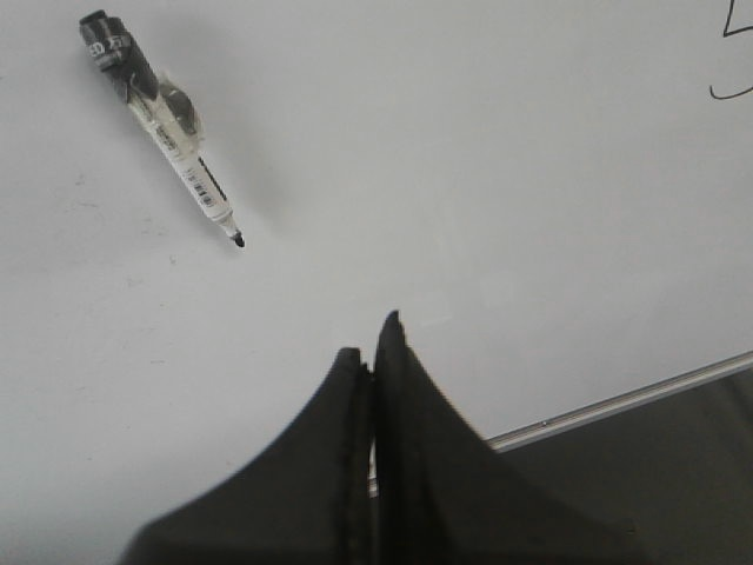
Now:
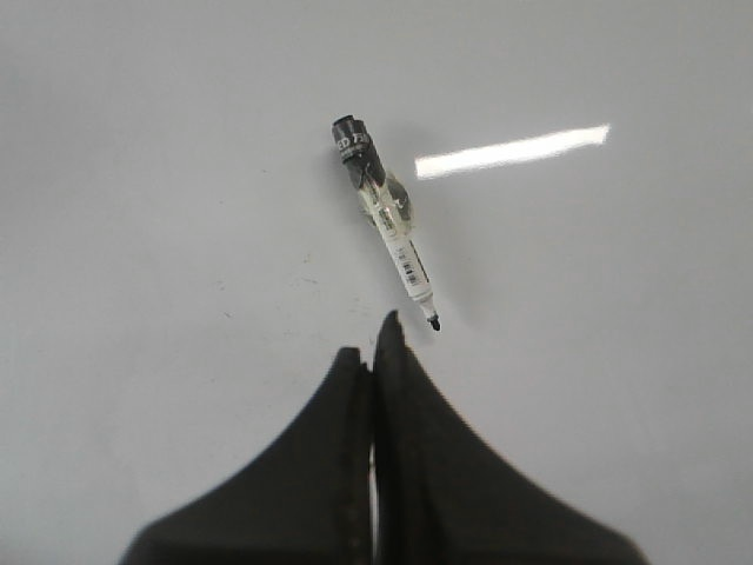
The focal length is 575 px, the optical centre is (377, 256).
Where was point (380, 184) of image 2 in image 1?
[153, 97]
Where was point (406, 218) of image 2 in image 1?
[191, 132]
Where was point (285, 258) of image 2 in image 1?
[50, 182]
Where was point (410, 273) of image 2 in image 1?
[203, 195]
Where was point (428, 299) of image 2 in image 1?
[228, 218]
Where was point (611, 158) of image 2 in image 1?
[409, 52]
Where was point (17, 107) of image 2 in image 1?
out of view
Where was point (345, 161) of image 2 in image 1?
[103, 71]
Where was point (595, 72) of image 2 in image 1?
out of view
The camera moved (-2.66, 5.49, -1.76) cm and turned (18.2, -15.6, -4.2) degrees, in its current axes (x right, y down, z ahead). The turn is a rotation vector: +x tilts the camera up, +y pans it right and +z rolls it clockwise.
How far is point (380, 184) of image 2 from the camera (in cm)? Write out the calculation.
Same point in image 1: (153, 97)
Lens distortion: small
Corrected for the turn = (153, 97) rotated by (-18.2, 15.6, 4.2) degrees = (330, 279)
Disparity in y = 279 - 184 = 95 px
Pixels from centre = 279 - 256 = 23 px
Depth = (focal length × move down - pixels from centre × move ahead) / disparity = (575 × 5.49 - 23 × (-1.76)) / 95 = (3156.75 - (-40.48)) / 95 = 3197.23 / 95 = 33.7 cm
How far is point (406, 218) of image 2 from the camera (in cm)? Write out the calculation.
Same point in image 1: (191, 132)
Lens distortion: small
Corrected for the turn = (191, 132) rotated by (-18.2, 15.6, 4.2) degrees = (359, 312)
Disparity in y = 312 - 218 = 94 px
Pixels from centre = 312 - 256 = 56 px
Depth = (focal length × move down - pixels from centre × move ahead) / disparity = (575 × 5.49 - 56 × (-1.76)) / 94 = (3156.75 - (-98.56)) / 94 = 3255.31 / 94 = 34.6 cm
